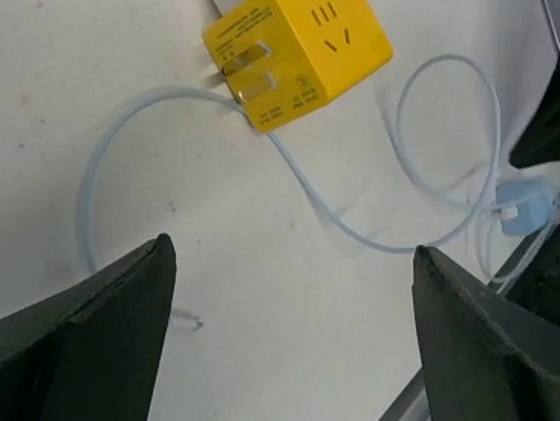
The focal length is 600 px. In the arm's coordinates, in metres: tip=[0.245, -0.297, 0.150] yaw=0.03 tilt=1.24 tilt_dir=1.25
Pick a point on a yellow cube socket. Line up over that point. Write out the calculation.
Yellow cube socket: pixel (303, 39)
Spot straight below the gripper: (67, 275)
Gap right in the image ≈ 0.068 m
Gap up in the image ≈ 0.106 m
Image right, in the arm's axes = (cos(yaw), sin(yaw)) = (cos(0.03), sin(0.03)) = (1.000, 0.030)
Image up, in the arm's axes = (-sin(yaw), cos(yaw)) = (-0.030, 1.000)
Move = gap right × image right + gap up × image up = 0.068 × (1.000, 0.030) + 0.106 × (-0.030, 1.000) = (0.065, 0.108) m
Goal = tip + move = (0.245, -0.297) + (0.065, 0.108) = (0.310, -0.189) m
Length of the move = √(0.065² + 0.108²) = 0.126 m
Lined up before moving (within 0.02 m)? 0.126 ≥ 0.02, so no
